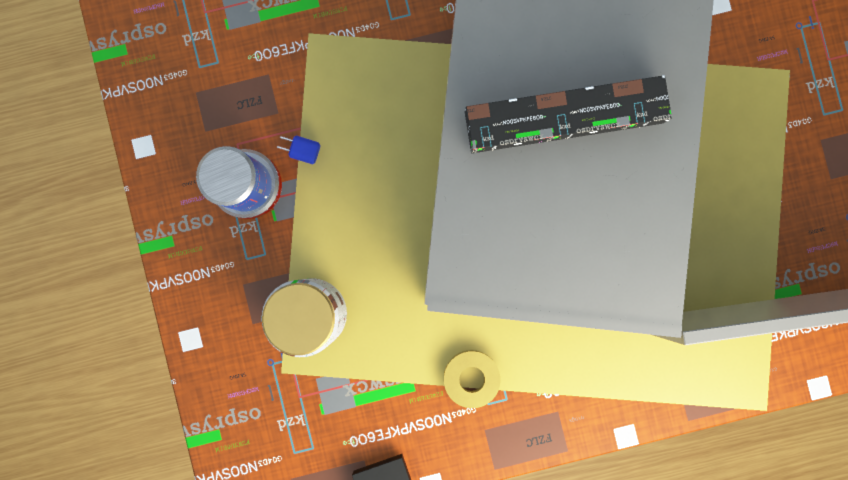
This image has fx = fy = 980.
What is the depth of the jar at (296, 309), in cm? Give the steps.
Physical span ≈ 8.6 cm
Endpoints: (276, 289), (330, 343)
Span in pixels = √((330 - 276)² + (343 - 289)²) = 76 px
Distance = focal length × physical span / span in pixels = 980 × 8.6 / 76 = 110.9 cm
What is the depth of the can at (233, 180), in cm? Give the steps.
Physical span ≈ 6.3 cm
Endpoints: (221, 205), (246, 154)
Span in pixels = √((246 - 221)² + (205 - 154)²) = 57 px
Distance = focal length × physical span / span in pixels = 980 × 6.3 / 57 = 108.3 cm
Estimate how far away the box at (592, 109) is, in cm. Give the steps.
Physical span ≈ 20.0 cm
Endpoints: (467, 130), (668, 98)
Span in pixels = √((668 - 467)² + (130 - 98)²) = 204 px
Distance = focal length × physical span / span in pixels = 980 × 20.0 / 204 = 96.1 cm
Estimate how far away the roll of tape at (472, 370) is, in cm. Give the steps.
Physical span ≈ 7.0 cm
Endpoints: (472, 350), (472, 407)
Span in pixels = 407 - 350 = 57 px
Distance = focal length × physical span / span in pixels = 980 × 7.0 / 57 = 120.4 cm
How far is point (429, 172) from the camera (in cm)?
124.0
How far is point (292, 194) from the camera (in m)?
1.241
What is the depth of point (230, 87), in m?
1.244
